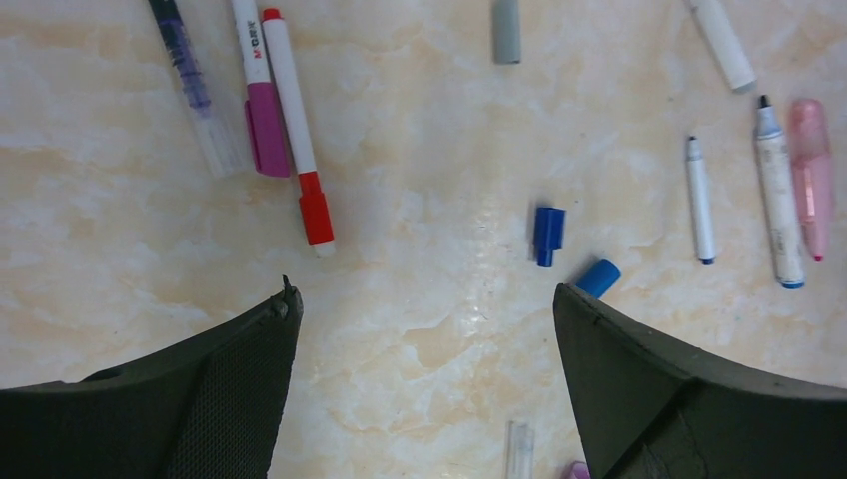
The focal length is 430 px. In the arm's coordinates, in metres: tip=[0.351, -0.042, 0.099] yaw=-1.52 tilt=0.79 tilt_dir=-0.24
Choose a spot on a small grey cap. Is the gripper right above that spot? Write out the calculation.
Small grey cap: at (506, 30)
Spot straight below the gripper: (386, 258)
Offset right in the image ≈ 0.059 m
Offset up in the image ≈ 0.116 m
Image right, in the arm's axes = (cos(yaw), sin(yaw)) = (cos(-1.52), sin(-1.52)) = (0.051, -0.999)
Image up, in the arm's axes = (-sin(yaw), cos(yaw)) = (0.999, 0.051)
Move = offset right · image right + offset up · image up = 0.059 · (0.051, -0.999) + 0.116 · (0.999, 0.051) = (0.119, -0.053) m
Target = tip + move = (0.351, -0.042) + (0.119, -0.053) = (0.470, -0.095) m
Distance to move = √(0.119² + (-0.053)²) = 0.130 m
Lined up (within 0.02 m)? 0.130 ≥ 0.02, so no
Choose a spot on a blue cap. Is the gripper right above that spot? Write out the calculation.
Blue cap: at (548, 215)
Spot straight below the gripper: (386, 258)
Offset right in the image ≈ 0.087 m
Offset up in the image ≈ 0.023 m
Image right, in the arm's axes = (cos(yaw), sin(yaw)) = (cos(-1.52), sin(-1.52)) = (0.051, -0.999)
Image up, in the arm's axes = (-sin(yaw), cos(yaw)) = (0.999, 0.051)
Move = offset right · image right + offset up · image up = 0.087 · (0.051, -0.999) + 0.023 · (0.999, 0.051) = (0.027, -0.086) m
Target = tip + move = (0.351, -0.042) + (0.027, -0.086) = (0.378, -0.128) m
Distance to move = √(0.027² + (-0.086)²) = 0.090 m
Lined up (within 0.02 m)? 0.090 ≥ 0.02, so no
